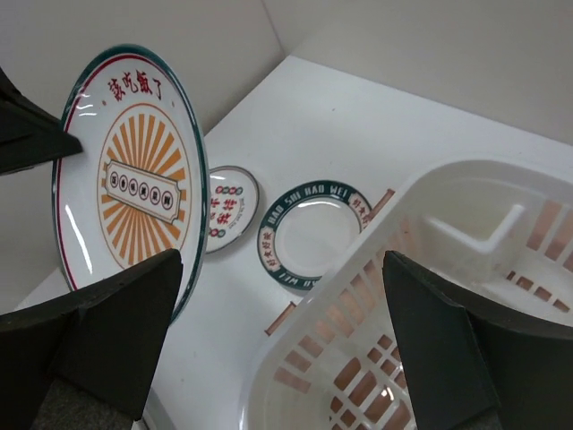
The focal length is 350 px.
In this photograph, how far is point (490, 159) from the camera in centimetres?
37.2

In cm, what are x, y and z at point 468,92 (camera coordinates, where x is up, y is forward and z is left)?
(19.9, 57.9, -28.9)

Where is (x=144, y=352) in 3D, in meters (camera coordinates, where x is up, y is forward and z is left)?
(-0.045, 0.113, 0.049)

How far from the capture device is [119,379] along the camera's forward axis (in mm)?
98

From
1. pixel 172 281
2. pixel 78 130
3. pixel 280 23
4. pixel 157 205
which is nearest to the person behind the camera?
pixel 172 281

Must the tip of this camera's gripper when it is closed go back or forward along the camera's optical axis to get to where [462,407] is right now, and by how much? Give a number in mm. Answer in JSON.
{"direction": "back", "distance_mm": 71}

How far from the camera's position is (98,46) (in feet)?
2.046

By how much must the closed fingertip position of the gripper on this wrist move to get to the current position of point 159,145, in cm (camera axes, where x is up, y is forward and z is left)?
(6.2, 7.8, 8.1)

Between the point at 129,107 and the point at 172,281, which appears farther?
the point at 129,107

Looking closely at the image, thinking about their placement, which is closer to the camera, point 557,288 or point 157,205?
point 157,205

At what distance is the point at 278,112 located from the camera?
784 mm

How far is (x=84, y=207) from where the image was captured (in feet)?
0.952

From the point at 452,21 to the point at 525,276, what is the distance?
1.204ft

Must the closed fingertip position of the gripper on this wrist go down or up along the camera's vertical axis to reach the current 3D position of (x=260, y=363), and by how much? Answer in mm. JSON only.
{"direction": "down", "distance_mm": 129}

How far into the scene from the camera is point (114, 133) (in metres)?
0.263

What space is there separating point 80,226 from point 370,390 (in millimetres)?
367

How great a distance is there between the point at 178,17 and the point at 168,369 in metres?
0.653

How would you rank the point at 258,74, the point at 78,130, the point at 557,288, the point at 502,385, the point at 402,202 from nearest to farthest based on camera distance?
the point at 502,385 → the point at 78,130 → the point at 402,202 → the point at 557,288 → the point at 258,74

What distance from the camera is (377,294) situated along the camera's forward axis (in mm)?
452

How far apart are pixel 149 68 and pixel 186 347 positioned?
476 mm

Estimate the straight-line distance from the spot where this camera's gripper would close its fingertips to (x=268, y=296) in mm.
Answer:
431

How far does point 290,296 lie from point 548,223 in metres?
0.352

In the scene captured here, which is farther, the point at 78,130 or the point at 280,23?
the point at 280,23

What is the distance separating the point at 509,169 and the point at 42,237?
2.719 feet

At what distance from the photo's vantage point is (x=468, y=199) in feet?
1.352

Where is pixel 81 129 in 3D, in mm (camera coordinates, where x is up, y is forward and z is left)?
(67, 283, 173)

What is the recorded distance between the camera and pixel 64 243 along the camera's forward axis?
0.292 meters
